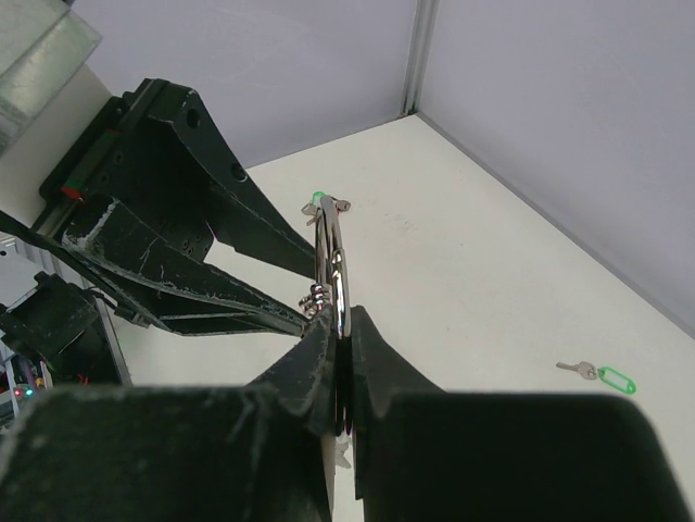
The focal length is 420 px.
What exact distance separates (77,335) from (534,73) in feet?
2.50

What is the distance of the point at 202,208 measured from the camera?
0.21 meters

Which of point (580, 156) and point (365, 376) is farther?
point (580, 156)

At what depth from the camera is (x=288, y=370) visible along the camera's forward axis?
0.285 ft

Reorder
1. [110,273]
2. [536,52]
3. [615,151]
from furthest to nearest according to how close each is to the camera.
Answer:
[536,52] > [615,151] > [110,273]

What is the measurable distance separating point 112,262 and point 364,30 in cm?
79.0

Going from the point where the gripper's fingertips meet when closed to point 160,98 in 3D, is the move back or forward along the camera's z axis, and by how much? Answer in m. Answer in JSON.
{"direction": "forward", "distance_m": 0.018}

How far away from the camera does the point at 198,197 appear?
0.20m

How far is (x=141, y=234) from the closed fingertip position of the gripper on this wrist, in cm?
8.3

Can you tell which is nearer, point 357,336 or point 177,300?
point 357,336

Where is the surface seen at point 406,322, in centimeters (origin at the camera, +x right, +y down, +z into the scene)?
(8.2, 8.3, 60.1)

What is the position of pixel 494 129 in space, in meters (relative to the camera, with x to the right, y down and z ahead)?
(0.281, -0.259, 0.813)

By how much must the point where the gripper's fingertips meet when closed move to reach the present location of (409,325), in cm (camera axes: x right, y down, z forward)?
(8.7, 6.9, 44.9)

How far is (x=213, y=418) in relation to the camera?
0.108ft

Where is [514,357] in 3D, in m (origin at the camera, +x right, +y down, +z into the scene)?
(0.226, 0.127, 0.576)

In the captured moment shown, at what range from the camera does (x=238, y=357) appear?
0.55 metres

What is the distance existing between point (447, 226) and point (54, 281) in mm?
565

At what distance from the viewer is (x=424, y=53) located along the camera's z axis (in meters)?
0.88

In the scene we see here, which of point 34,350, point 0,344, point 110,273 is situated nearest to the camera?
point 110,273

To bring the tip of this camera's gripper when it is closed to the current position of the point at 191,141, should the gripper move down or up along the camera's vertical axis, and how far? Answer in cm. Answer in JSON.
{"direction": "up", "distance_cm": 6.8}

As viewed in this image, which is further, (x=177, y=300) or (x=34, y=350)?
(x=34, y=350)

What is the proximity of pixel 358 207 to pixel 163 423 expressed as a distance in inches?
28.47

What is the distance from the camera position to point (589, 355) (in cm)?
58.5

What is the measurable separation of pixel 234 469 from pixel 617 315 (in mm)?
730

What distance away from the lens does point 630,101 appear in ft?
1.94

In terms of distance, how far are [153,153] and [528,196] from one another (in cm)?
75.6

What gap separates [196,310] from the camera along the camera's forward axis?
209 mm
